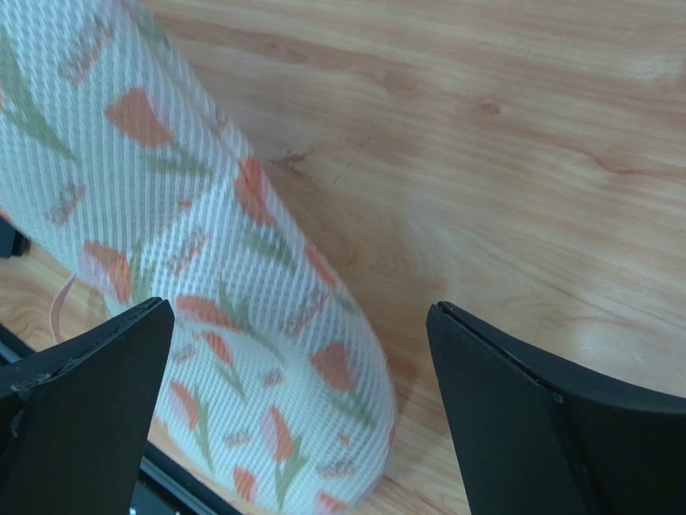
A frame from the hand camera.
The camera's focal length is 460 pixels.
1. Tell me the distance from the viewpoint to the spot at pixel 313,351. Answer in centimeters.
17.9 cm or so.
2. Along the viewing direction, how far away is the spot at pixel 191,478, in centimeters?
That's 28.3 cm.
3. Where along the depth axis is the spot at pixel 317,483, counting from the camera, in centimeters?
The spot at pixel 317,483 sits about 21.1 cm away.
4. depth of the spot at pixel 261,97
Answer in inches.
11.0 in or so.
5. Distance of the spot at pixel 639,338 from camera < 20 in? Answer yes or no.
yes
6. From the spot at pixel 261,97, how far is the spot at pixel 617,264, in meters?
Approximately 0.208 m.
